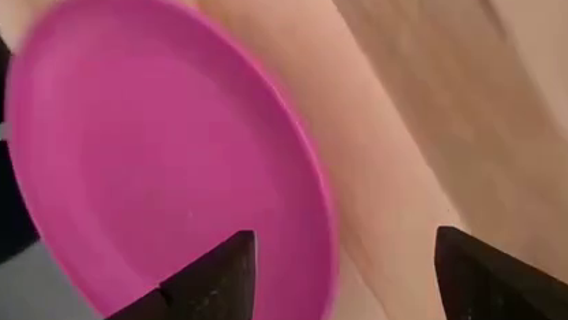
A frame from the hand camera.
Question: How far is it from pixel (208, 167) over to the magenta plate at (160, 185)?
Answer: 3.3 centimetres

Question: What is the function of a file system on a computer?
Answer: A file system organises how data is stored on and retrieved from a storage device.

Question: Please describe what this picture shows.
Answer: The picture is a slightly blurred close view of a bright pink plate on a light wooden surface, with two dark gripper fingers at the lower edge.

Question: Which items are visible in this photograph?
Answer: A pink plate, a wooden surface, two dark gripper fingers, and dark and grey areas at the left edge are visible.

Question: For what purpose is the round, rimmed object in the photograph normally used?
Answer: Holding or serving food

